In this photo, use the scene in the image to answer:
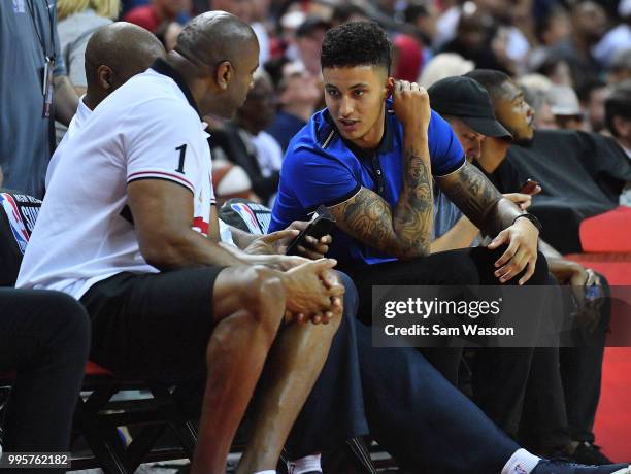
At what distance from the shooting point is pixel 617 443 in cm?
959

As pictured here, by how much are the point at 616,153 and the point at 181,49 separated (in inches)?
231

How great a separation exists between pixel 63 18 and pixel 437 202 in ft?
7.27

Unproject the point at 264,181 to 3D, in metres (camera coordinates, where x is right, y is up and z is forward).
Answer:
(-0.32, 0.34, 14.08)

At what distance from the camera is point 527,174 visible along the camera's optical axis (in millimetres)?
11172

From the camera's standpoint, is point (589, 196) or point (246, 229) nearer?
point (246, 229)

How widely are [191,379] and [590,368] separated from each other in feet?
10.2

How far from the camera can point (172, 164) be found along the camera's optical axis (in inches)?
244

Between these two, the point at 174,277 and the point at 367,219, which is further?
the point at 367,219

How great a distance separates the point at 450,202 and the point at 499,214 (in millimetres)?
902

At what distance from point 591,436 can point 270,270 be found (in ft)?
11.3

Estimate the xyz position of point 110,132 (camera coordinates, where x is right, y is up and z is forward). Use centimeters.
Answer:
(-58, 29, 638)

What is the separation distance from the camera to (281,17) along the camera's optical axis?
22687 millimetres

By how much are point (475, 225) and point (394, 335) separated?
1.18m

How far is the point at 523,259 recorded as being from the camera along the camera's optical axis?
7.78 m

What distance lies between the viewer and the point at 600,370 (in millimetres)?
9523

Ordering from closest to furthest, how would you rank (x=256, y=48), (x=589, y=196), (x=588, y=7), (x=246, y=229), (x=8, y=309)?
(x=8, y=309) → (x=256, y=48) → (x=246, y=229) → (x=589, y=196) → (x=588, y=7)

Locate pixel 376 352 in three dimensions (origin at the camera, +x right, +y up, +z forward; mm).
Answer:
(201, -379, 7410)

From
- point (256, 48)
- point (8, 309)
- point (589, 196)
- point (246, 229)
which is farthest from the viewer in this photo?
point (589, 196)

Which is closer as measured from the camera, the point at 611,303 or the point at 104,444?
the point at 104,444

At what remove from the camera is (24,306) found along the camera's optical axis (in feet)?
19.1

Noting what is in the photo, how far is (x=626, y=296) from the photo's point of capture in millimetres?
9898

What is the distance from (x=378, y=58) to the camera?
8086 mm
